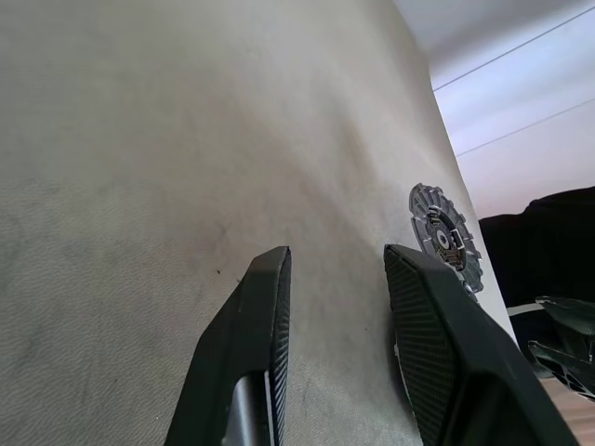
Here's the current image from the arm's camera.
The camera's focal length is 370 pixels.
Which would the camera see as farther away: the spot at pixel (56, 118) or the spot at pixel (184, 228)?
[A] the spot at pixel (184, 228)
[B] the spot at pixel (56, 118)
A
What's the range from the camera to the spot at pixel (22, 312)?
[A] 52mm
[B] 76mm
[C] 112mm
B
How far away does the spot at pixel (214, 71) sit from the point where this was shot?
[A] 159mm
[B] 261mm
A
